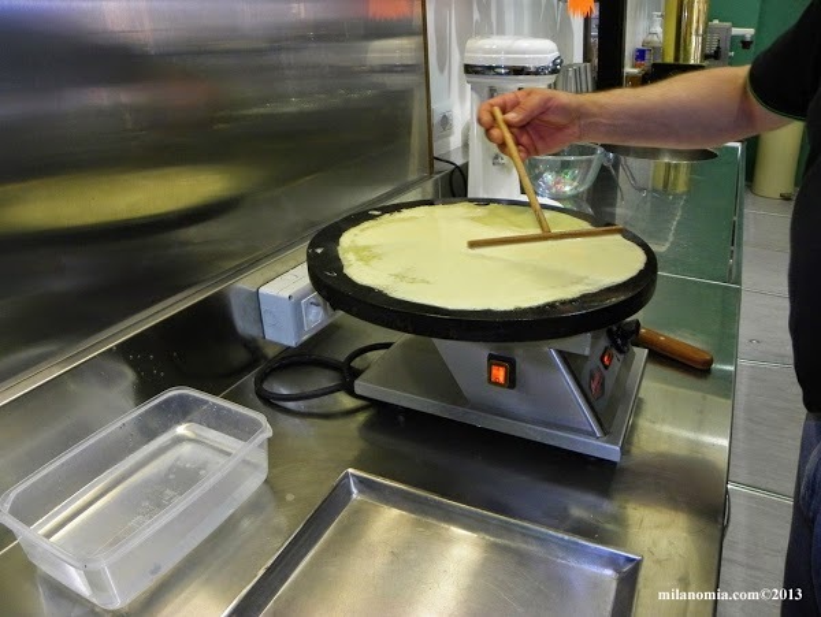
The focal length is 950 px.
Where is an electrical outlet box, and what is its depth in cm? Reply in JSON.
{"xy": [293, 308], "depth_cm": 126.1}
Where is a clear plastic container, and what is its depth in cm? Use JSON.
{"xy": [565, 170], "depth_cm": 190.7}
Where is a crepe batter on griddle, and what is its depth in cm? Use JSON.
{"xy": [482, 274], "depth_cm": 110.1}
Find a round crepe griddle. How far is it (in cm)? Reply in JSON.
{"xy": [470, 319], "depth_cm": 97.6}
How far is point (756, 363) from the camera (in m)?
2.648
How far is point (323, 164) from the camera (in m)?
1.451
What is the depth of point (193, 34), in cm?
118.4
